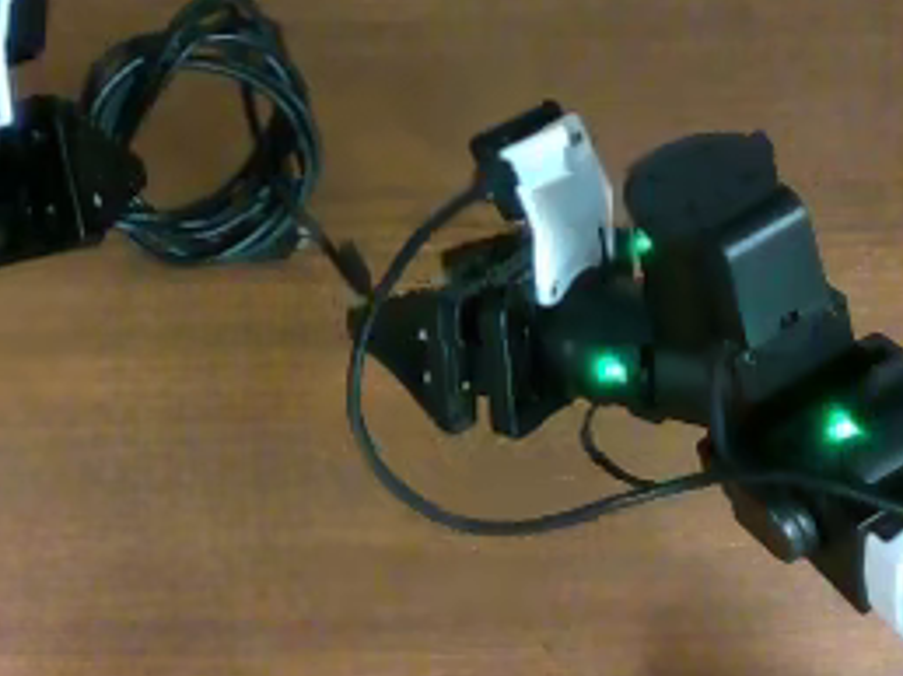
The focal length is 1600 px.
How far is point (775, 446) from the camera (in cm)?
57.2
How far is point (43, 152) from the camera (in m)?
0.667
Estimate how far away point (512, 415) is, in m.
0.676
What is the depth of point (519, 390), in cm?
67.7
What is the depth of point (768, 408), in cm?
60.3
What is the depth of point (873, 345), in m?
0.611
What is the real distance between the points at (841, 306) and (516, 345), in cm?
13.6
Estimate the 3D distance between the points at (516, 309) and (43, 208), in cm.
20.2
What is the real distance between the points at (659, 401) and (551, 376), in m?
0.053
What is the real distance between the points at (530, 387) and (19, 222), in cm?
22.7
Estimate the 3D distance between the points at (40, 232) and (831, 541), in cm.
33.5
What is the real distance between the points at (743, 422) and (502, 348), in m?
0.108
